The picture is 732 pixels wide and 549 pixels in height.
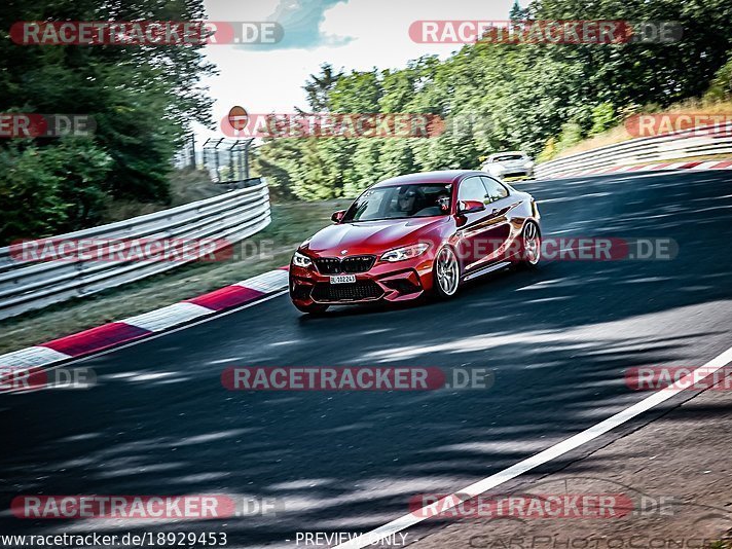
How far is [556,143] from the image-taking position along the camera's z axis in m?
62.6

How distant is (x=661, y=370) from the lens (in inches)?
310

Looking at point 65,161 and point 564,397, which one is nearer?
point 564,397

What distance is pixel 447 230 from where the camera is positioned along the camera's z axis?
39.8ft

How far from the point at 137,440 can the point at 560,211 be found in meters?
14.0

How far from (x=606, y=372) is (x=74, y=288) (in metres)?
10.4

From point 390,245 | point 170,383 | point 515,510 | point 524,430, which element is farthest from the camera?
point 390,245

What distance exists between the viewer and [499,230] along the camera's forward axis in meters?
13.1

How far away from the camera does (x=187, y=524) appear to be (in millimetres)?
5696

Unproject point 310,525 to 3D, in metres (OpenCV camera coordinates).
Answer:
(-0.31, 1.39, 5.45)

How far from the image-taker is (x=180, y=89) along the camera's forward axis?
3834 cm

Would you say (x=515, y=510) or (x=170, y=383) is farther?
(x=170, y=383)

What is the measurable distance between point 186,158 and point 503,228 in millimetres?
15868

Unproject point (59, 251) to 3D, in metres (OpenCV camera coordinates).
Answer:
(-4.89, -0.37, 15.62)

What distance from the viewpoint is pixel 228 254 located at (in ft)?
66.7

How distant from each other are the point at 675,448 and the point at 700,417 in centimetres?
68

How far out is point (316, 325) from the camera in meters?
11.7

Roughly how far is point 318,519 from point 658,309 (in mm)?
5780

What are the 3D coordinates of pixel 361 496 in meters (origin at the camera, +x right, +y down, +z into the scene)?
(-0.03, 1.31, 5.83)

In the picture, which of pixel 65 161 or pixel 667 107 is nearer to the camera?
pixel 65 161

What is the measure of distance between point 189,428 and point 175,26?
79.1 feet

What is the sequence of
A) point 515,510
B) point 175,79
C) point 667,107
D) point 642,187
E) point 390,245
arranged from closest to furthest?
point 515,510 < point 390,245 < point 642,187 < point 175,79 < point 667,107

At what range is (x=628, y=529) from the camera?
16.3 feet
